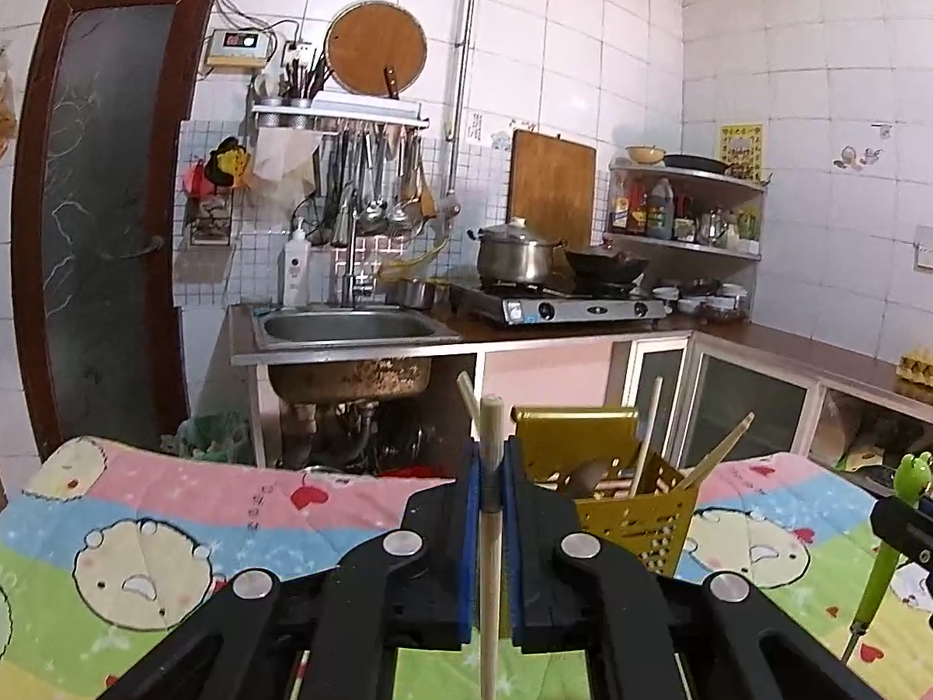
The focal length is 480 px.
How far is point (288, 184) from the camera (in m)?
1.295
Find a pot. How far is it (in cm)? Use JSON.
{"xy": [517, 252], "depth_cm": 144.5}
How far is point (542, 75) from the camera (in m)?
1.772
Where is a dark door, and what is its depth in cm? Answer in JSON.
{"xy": [94, 213], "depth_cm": 109.4}
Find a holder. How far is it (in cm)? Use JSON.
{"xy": [634, 524], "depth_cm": 31.0}
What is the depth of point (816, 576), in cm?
35.0
